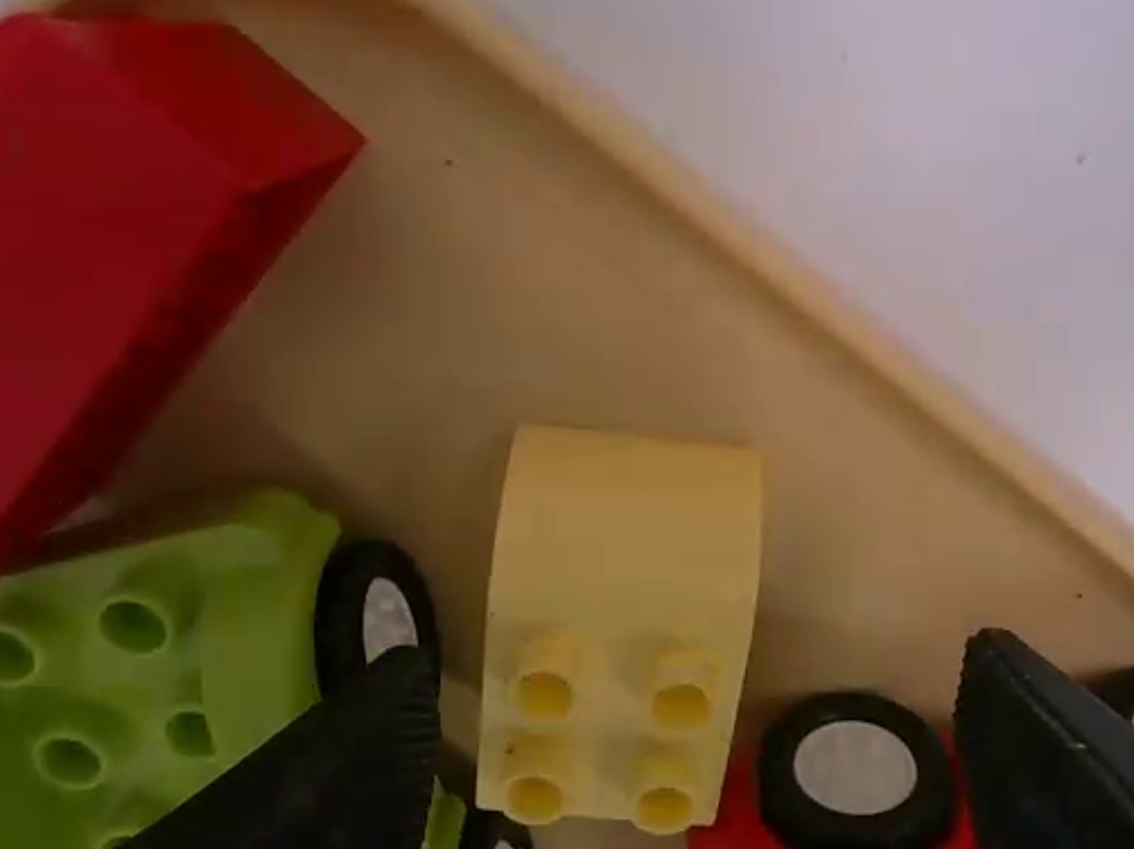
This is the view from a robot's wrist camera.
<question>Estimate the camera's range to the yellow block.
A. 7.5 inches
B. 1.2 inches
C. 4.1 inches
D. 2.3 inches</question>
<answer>C. 4.1 inches</answer>
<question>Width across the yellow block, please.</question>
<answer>1.3 inches</answer>
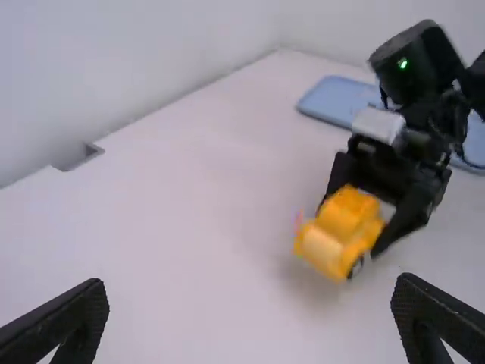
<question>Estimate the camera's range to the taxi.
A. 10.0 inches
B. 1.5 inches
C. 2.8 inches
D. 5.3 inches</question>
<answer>A. 10.0 inches</answer>
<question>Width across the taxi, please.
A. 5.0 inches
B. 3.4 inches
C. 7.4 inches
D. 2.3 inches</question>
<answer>D. 2.3 inches</answer>
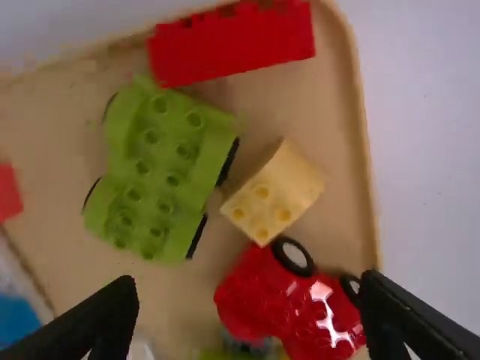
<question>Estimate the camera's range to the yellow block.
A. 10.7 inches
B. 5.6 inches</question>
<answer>B. 5.6 inches</answer>
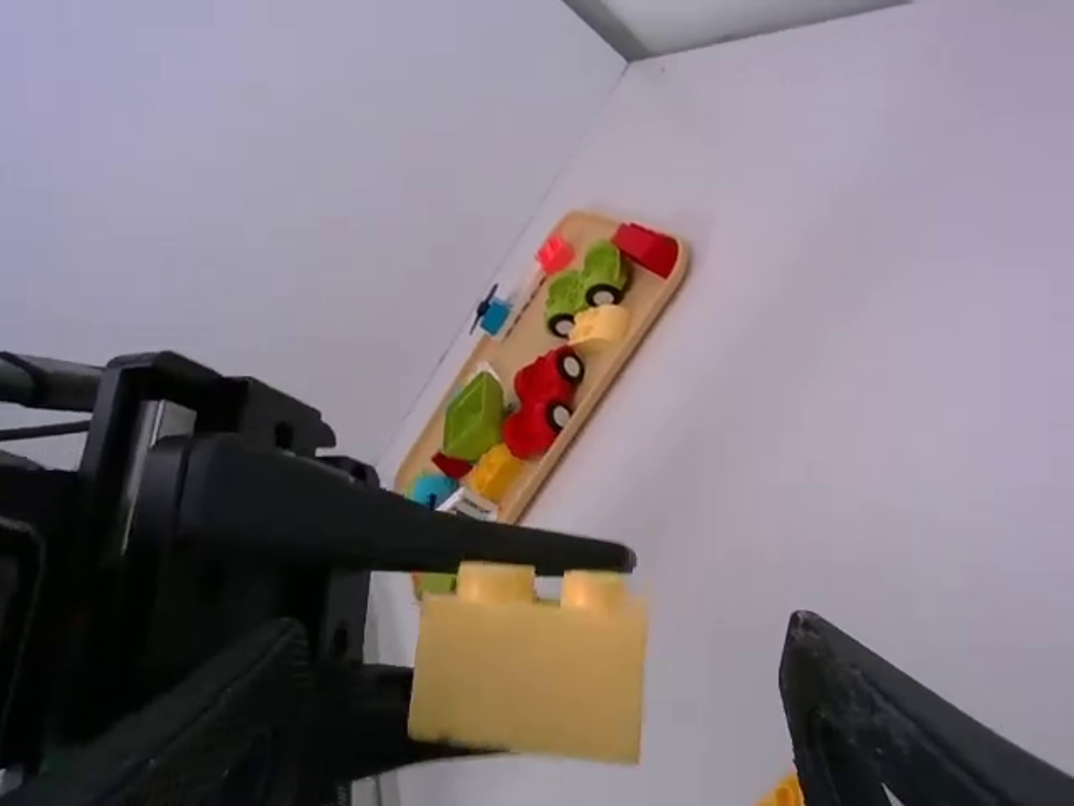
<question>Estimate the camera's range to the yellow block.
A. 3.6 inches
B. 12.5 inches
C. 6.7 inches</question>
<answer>A. 3.6 inches</answer>
